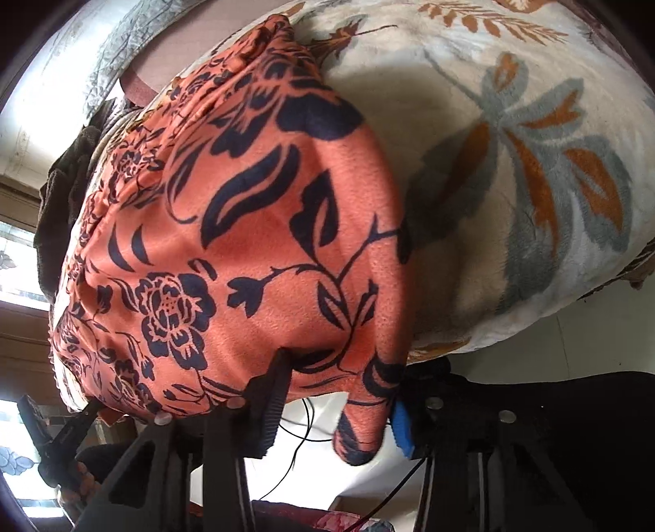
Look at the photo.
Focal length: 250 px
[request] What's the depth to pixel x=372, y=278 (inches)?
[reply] 3.2 in.
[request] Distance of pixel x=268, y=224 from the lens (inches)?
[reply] 3.2 in.
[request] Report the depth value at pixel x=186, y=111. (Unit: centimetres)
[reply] 15.1 cm.
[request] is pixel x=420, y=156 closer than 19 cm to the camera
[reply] Yep.
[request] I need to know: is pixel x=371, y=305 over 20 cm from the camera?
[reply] Nope.
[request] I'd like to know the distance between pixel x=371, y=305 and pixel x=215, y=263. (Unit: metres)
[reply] 0.066 m.
